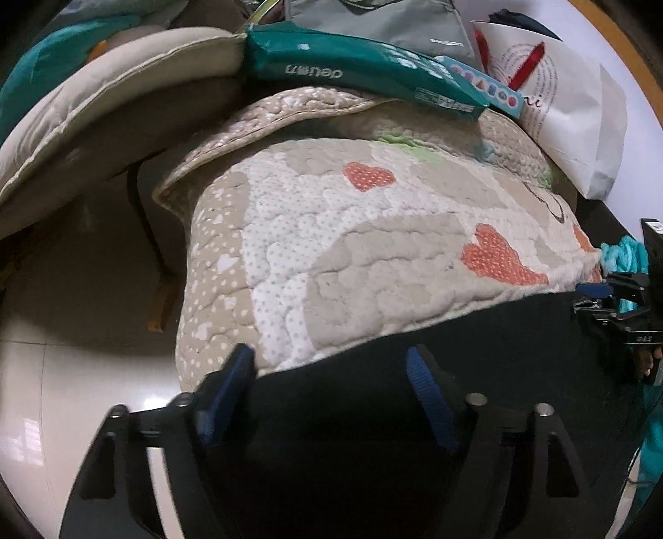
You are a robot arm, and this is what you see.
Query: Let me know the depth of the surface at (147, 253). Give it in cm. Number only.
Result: 48
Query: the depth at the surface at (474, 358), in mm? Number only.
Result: 109
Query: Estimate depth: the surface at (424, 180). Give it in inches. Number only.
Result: 8
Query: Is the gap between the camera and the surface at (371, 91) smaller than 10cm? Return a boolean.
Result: false
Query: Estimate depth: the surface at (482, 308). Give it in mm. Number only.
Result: 139
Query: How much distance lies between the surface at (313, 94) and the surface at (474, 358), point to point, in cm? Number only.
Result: 26
